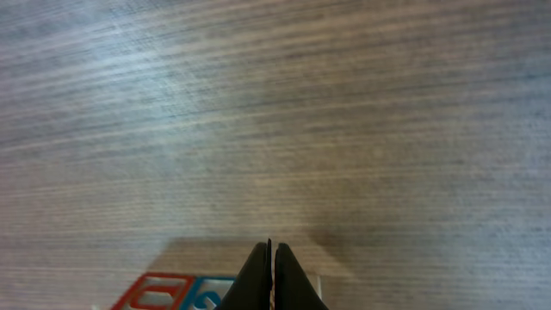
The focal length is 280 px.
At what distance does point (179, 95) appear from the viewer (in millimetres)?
112

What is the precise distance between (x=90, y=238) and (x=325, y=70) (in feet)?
0.46

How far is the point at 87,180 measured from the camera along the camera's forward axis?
13.2 centimetres

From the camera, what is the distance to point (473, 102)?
9.4 centimetres

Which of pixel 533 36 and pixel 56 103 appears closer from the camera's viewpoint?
pixel 533 36

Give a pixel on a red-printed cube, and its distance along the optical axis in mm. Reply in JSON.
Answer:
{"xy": [159, 292], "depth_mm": 127}

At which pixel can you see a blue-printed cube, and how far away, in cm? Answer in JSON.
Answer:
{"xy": [211, 298], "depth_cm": 12.2}

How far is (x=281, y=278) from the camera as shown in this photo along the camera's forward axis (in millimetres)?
68

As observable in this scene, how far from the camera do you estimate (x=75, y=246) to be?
0.15 metres

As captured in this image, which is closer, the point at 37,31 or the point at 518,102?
the point at 518,102

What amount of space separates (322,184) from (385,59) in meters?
0.05

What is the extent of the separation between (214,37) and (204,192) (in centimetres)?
6.4

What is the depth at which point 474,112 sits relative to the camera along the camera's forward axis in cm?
9.5

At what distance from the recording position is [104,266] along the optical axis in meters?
0.15

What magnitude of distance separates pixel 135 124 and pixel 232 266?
0.08 m

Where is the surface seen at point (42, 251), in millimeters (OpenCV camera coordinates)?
(-127, 54, 152)

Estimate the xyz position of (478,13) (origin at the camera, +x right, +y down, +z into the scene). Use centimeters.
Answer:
(6.4, -4.4, 8.6)

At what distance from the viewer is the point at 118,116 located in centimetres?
11.9

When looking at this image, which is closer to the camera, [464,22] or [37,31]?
[464,22]
